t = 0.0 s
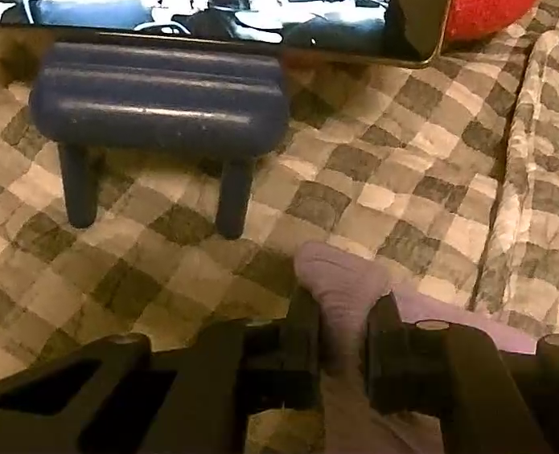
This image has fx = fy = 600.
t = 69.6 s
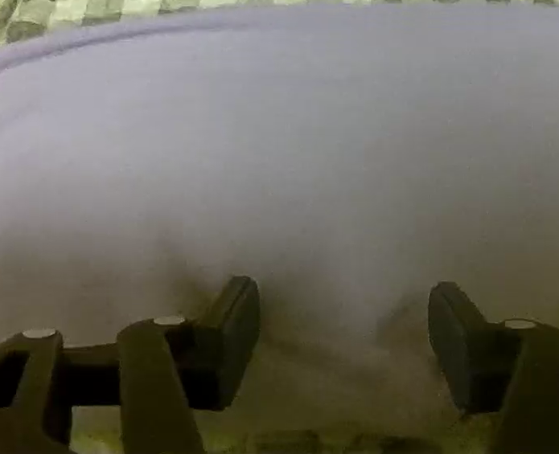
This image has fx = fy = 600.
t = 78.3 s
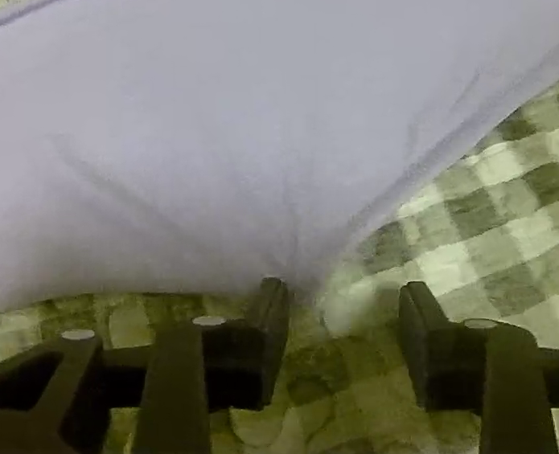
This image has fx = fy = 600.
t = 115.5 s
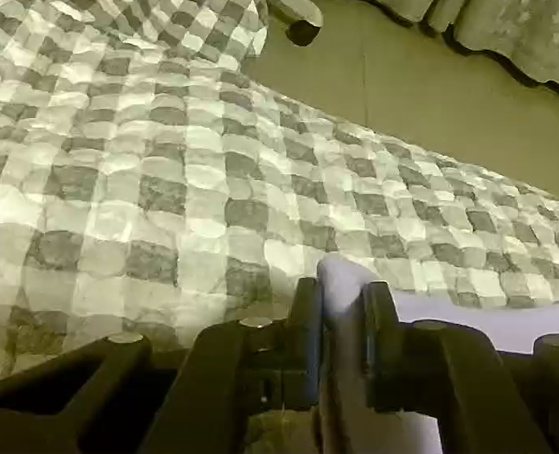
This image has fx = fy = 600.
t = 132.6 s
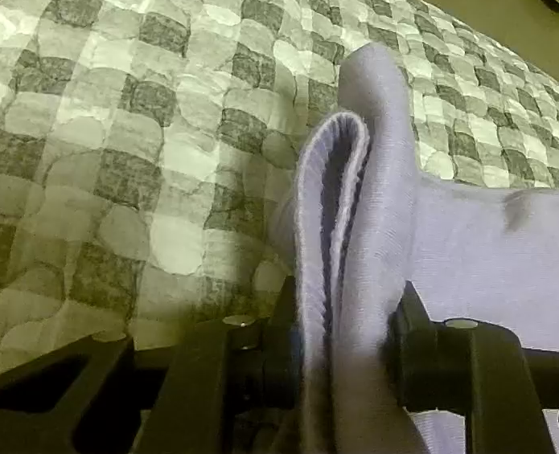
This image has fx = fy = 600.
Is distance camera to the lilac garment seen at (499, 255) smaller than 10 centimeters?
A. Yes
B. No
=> B
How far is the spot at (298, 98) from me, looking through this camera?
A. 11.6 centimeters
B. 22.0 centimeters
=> B
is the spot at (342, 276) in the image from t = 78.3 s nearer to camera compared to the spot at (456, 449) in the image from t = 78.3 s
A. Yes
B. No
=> B
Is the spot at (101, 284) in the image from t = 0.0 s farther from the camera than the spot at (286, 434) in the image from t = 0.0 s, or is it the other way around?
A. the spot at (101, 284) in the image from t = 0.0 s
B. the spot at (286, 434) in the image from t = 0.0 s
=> A
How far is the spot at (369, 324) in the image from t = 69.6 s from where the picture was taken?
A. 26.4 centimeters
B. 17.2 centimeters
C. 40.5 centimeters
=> B
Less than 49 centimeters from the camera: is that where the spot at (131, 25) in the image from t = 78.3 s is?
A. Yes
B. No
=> A
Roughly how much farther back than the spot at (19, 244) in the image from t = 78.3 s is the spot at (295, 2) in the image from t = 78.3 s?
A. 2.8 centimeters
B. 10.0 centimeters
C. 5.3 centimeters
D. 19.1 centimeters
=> C
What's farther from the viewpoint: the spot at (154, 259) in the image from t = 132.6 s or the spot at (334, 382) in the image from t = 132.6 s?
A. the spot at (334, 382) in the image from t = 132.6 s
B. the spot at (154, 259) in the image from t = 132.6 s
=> B
